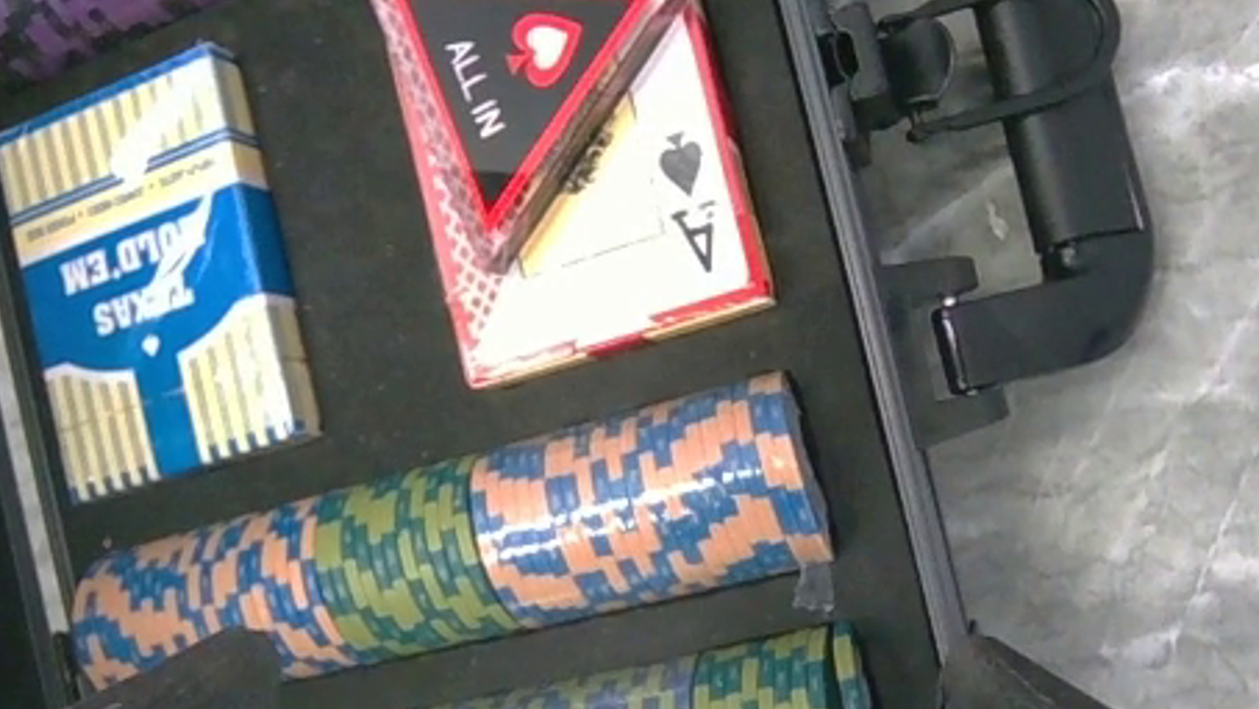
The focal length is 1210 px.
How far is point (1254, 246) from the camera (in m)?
0.263
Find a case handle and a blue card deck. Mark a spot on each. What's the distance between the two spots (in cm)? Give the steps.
Case handle: pixel (1040, 40), depth ~ 25.1 cm
Blue card deck: pixel (154, 268), depth ~ 27.3 cm
Offset in the image plane ~ 19.9 cm
Depth offset = 27.3 - 25.1 = 2.2 cm
Distance = sqrt(offset in the image plane**2 + depth offset**2) = sqrt(19.9**2 + 2.2**2) = 20.0 cm
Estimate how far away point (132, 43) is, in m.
0.283
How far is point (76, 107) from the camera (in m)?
0.278
